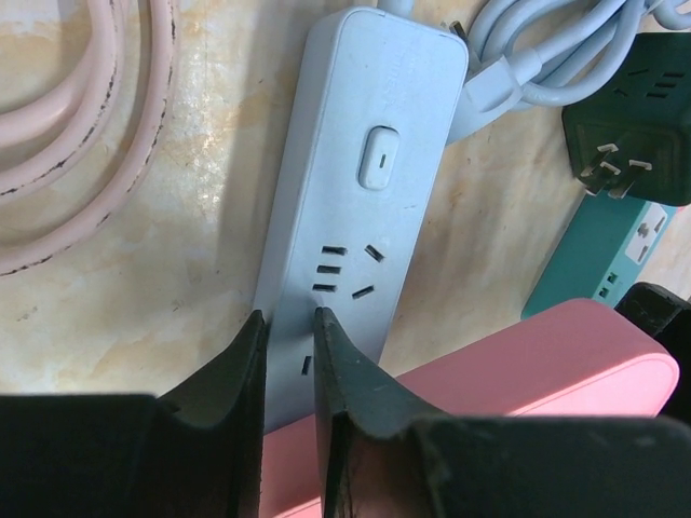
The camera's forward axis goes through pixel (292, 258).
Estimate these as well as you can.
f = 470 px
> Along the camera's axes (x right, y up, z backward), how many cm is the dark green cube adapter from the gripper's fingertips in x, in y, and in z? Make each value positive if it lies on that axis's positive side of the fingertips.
(15.7, 7.6, -5.1)
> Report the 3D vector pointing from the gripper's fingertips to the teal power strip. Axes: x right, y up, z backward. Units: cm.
(18.2, 3.7, -10.9)
